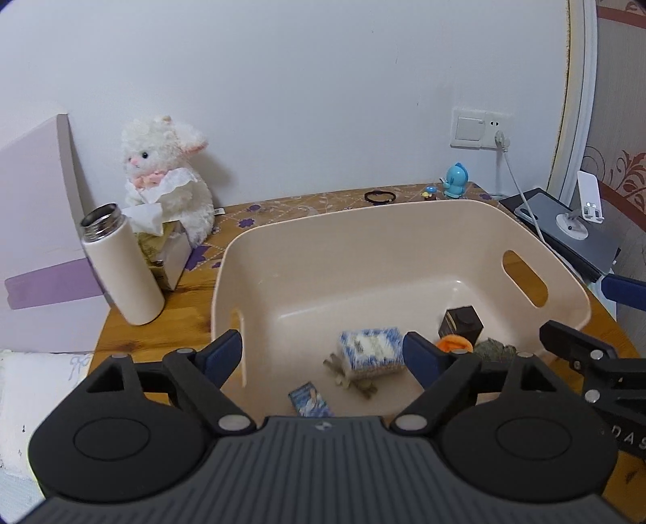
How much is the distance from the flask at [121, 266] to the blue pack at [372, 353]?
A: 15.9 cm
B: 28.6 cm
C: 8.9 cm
B
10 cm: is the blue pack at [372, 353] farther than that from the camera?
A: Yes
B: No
A
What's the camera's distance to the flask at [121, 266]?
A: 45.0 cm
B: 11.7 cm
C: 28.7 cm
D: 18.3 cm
C
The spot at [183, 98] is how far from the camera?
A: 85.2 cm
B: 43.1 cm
B
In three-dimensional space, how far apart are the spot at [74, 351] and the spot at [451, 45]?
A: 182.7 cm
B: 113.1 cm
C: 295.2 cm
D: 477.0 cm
B
